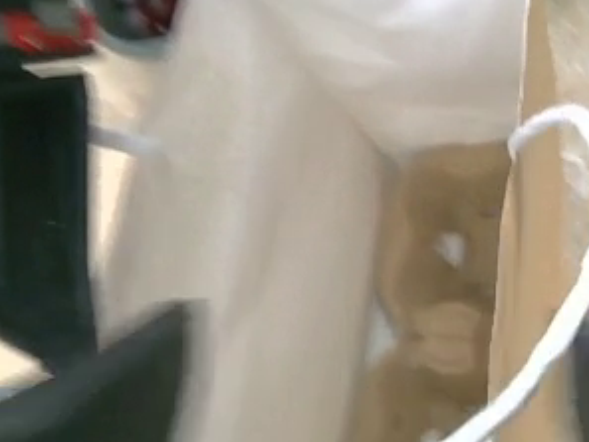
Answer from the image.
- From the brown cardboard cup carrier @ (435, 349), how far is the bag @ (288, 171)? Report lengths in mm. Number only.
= 153
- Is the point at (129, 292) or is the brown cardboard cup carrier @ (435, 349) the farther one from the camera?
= brown cardboard cup carrier @ (435, 349)
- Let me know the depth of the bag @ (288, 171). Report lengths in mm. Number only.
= 333
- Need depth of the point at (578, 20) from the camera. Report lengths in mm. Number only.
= 467
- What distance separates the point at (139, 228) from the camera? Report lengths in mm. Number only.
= 251
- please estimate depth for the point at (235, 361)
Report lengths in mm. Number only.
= 307
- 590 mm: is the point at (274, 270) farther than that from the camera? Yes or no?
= No
